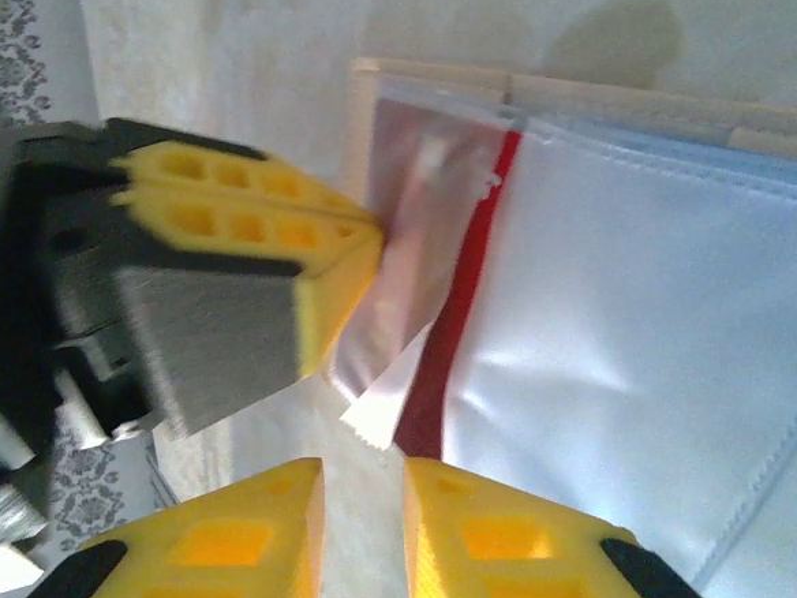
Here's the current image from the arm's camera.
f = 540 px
(1) To crop this photo so the red card located at (x=461, y=303) stays in but the pale pockets located at (x=633, y=331) is cut off, which side should I trim from, left or right?
Solution: Right.
(2) A time-of-flight sensor at the camera times light round trips. Which gives the shorter round trip: the pale pockets located at (x=633, y=331) or the pocket located at (x=401, y=262)?
Solution: The pale pockets.
(3) With x set to the red card located at (x=461, y=303)'s center column, would img[:, x:] contain the pale pockets located at (x=633, y=331)'s center?
Solution: Yes.
(4) Pulled directly away from the camera, would the pocket located at (x=401, y=262) lead the way ahead of the pale pockets located at (x=633, y=331)?
Solution: Yes.
